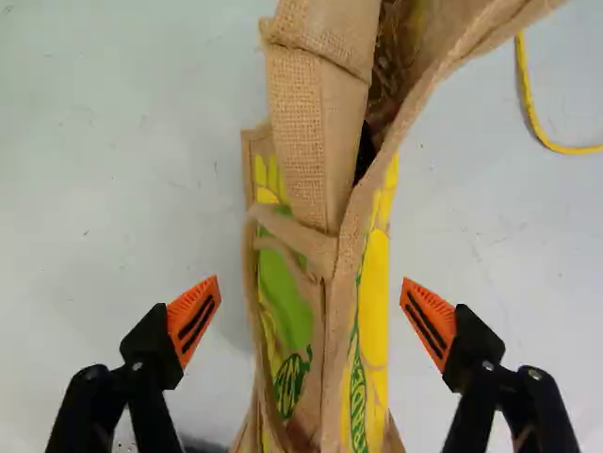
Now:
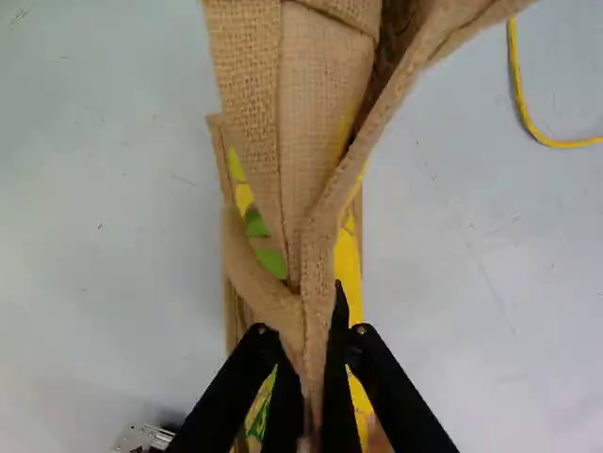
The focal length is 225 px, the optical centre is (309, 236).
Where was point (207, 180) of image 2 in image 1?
[200, 183]
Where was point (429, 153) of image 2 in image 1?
[433, 156]
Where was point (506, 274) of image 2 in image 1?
[511, 281]
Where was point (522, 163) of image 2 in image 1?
[528, 168]
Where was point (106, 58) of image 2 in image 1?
[93, 54]
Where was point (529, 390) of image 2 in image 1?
hidden
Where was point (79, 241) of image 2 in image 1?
[64, 246]
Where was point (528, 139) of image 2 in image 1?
[534, 143]
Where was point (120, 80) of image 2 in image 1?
[107, 77]
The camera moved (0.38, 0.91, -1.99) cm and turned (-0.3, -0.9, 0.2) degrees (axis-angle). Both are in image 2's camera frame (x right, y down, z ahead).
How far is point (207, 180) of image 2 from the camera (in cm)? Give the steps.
Match in image 1: (200, 183)
Lens distortion: small
With the camera's turn undone = (200, 183) rotated by (0.3, 0.9, -0.2) degrees = (204, 183)
Shift in x = 204 − 207 = -3 px, too small to triangulate
Depth by eye ≈ 39.1 cm
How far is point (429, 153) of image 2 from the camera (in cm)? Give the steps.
Match in image 1: (433, 156)
Lens distortion: small
With the camera's turn undone = (433, 156) rotated by (0.3, 0.9, -0.2) degrees = (438, 154)
Shift in x = 438 − 429 = 9 px, too small to triangulate
Depth by eye ≈ 38.1 cm
